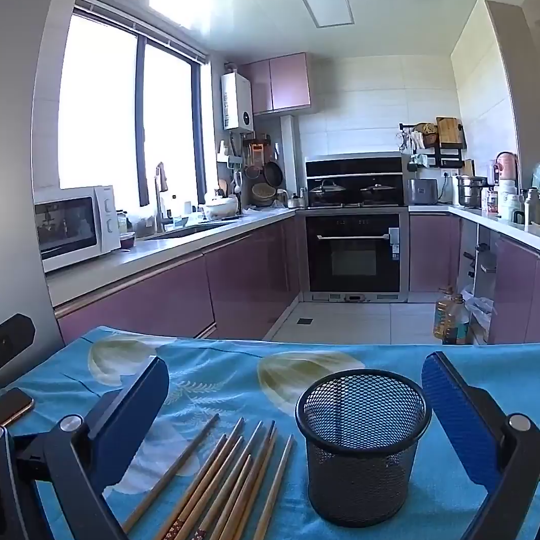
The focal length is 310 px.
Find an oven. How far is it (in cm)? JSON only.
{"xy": [357, 251], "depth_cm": 247.8}
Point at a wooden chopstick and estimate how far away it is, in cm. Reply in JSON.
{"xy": [264, 520], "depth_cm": 18.6}
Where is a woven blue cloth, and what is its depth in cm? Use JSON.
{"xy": [530, 380], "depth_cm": 29.2}
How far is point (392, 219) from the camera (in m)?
2.329
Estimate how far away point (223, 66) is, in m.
2.327
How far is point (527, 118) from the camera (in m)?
1.279
